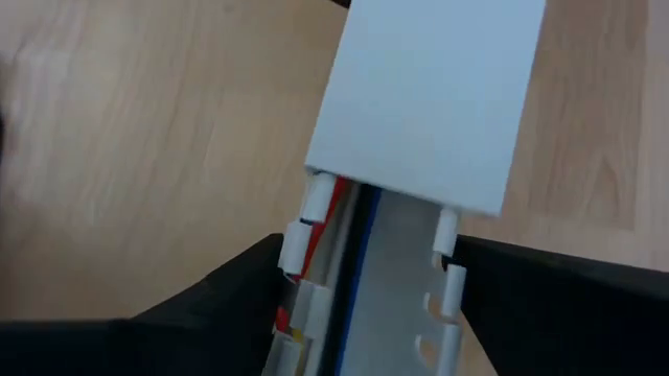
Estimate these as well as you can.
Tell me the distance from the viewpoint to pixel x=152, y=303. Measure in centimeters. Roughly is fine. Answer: 12 centimeters
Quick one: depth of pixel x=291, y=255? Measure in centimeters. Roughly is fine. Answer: 8 centimeters
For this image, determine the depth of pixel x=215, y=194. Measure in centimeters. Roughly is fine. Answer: 13 centimeters
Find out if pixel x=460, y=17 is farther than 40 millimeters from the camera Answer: Yep
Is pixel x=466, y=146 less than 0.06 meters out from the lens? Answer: Nope
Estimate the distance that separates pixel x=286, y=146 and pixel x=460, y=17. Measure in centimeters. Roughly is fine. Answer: 7 centimeters
